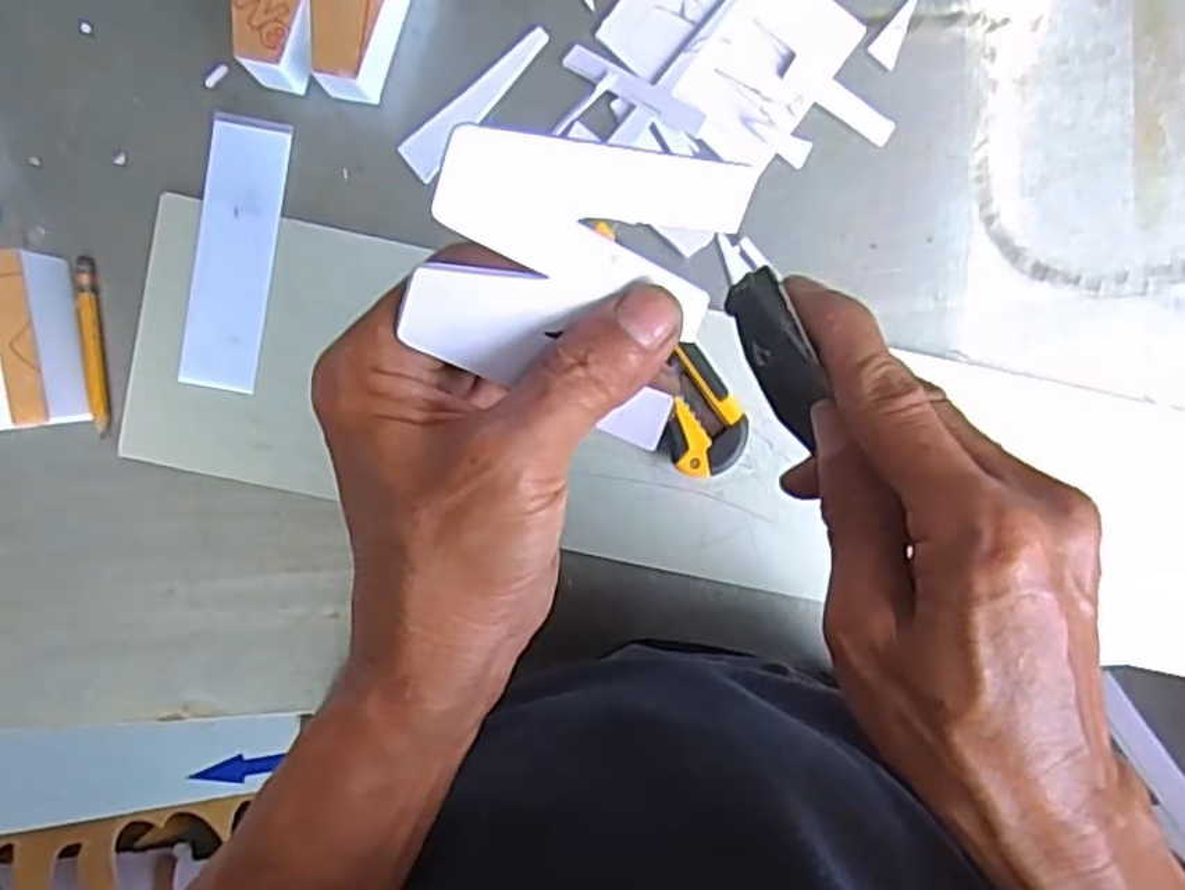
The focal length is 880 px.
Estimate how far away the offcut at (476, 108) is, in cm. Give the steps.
Edges: (546, 32), (410, 169)
Physical span parallel to the image plane ≈ 9.8 cm
Span in the image = sqrt((546 - 410)^2 + (169 - 32)^2) = 193 px
Depth = focal length * physical span / span in the image = 880 * 9.8 / 193 = 44.7 cm
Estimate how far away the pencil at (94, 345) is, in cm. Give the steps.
Edges: (81, 255), (102, 434)
Physical span parallel to the image plane ≈ 9.3 cm
Span in the image = sqrt((102 - 81)^2 + (434 - 255)^2) = 180 px
Depth = focal length * physical span / span in the image = 880 * 9.3 / 180 = 45.5 cm
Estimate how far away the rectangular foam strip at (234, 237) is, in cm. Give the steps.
Edges: (254, 120), (213, 387)
Physical span parallel to the image plane ≈ 13.8 cm
Span in the image = sqrt((254 - 213)^2 + (387 - 120)^2) = 270 px
Depth = focal length * physical span / span in the image = 880 * 13.8 / 270 = 45.0 cm
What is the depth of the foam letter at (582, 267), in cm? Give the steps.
Edges: (414, 272), (705, 317)
Physical span parallel to the image plane ≈ 7.9 cm
Span in the image = sqrt((705 - 414)^2 + (317 - 272)^2) = 294 px
Depth = focal length * physical span / span in the image = 880 * 7.9 / 294 = 23.6 cm
